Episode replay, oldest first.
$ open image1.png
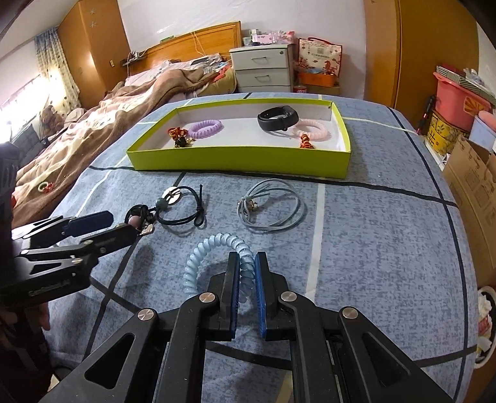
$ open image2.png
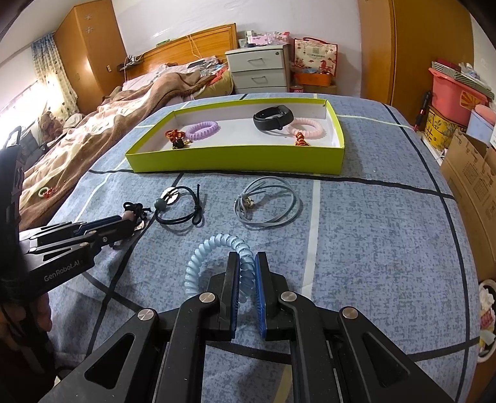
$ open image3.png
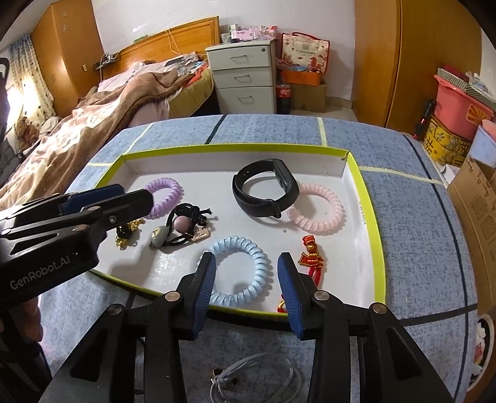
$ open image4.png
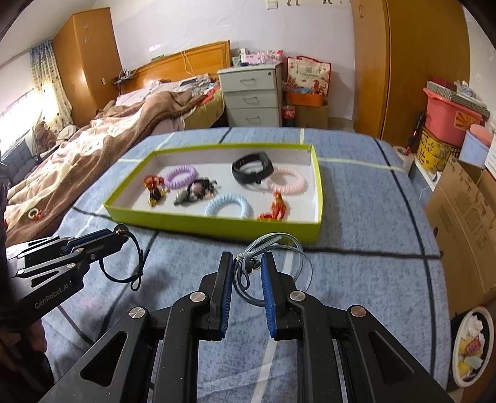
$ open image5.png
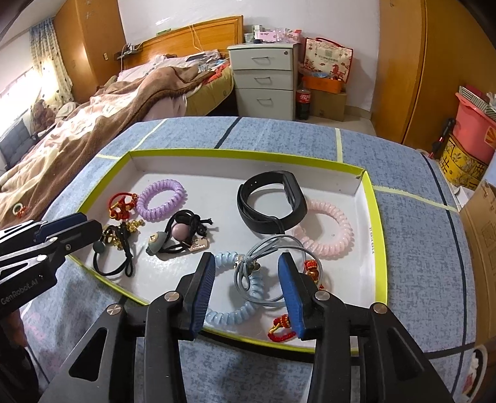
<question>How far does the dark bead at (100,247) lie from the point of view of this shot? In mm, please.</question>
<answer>approximately 151 millimetres</answer>
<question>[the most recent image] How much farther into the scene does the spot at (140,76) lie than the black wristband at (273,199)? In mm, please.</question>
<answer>approximately 1093 millimetres</answer>
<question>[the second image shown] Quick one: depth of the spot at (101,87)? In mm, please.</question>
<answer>approximately 1461 millimetres</answer>
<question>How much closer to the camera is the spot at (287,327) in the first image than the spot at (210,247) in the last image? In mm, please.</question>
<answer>93 millimetres</answer>
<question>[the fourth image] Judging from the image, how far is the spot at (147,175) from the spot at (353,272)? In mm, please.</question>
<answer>approximately 334 millimetres</answer>
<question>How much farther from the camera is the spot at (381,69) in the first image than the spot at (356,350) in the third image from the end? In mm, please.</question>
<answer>689 millimetres</answer>
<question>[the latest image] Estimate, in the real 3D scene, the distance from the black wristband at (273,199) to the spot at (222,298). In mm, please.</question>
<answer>approximately 98 millimetres</answer>
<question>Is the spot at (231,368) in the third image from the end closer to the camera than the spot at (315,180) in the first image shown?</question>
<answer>yes</answer>
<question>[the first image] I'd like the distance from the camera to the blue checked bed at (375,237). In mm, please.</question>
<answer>approximately 135 millimetres</answer>
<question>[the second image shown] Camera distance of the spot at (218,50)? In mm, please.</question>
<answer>approximately 1355 millimetres</answer>
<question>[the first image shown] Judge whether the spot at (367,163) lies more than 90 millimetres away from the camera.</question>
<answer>yes</answer>
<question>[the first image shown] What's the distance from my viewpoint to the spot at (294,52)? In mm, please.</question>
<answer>approximately 1213 millimetres</answer>
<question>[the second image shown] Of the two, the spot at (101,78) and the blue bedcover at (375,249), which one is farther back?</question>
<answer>the spot at (101,78)</answer>
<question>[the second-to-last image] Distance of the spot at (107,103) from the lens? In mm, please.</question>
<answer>approximately 1635 millimetres</answer>
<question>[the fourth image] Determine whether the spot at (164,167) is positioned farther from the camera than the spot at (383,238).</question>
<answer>yes</answer>
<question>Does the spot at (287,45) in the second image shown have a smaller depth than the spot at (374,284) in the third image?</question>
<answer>no</answer>
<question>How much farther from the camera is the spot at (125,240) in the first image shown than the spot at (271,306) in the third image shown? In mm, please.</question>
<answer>21 millimetres</answer>
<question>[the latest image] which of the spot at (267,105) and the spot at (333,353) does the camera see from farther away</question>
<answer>the spot at (267,105)</answer>
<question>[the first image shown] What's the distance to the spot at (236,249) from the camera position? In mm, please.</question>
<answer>approximately 127 millimetres</answer>
